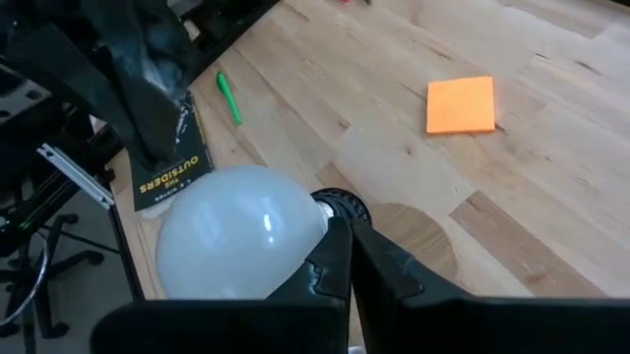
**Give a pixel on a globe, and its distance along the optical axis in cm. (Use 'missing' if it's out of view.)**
[241, 231], 10 cm

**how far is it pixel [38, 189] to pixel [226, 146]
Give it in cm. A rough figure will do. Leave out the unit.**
48

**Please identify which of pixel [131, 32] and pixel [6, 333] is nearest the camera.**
pixel [131, 32]

